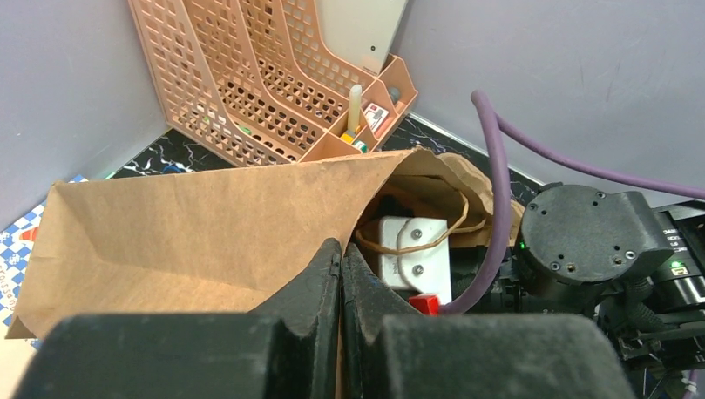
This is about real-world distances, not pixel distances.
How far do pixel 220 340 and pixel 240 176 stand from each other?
6.13 inches

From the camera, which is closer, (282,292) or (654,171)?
(282,292)

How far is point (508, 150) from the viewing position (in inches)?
28.62

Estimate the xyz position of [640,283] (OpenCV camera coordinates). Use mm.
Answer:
(169, 49, 220)

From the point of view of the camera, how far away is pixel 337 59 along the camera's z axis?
67.2cm

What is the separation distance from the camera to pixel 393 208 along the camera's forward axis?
219mm

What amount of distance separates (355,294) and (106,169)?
594mm

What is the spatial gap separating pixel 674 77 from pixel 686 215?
408 mm

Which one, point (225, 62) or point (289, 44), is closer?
point (225, 62)

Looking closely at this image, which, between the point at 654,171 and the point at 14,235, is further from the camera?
the point at 654,171

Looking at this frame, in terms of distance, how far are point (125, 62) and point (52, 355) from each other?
1.909 ft

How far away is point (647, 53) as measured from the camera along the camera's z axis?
0.53 metres

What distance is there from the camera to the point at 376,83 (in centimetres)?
64.7

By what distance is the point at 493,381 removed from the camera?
0.098 feet

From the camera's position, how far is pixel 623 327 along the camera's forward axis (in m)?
0.25

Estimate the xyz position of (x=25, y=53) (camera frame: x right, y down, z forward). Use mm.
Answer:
(-346, -155, 389)

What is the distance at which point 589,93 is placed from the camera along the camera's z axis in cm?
60.3

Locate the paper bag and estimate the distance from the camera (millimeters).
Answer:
[184,225], 208 millimeters
